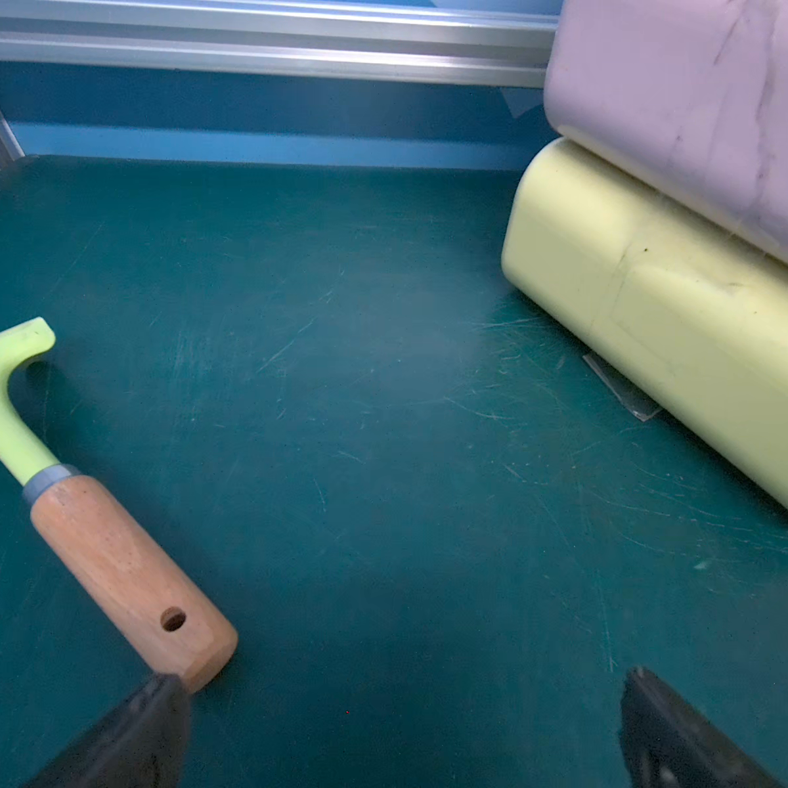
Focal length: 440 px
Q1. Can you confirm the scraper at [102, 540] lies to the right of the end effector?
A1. No.

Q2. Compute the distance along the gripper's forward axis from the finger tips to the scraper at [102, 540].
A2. 1.8 inches.

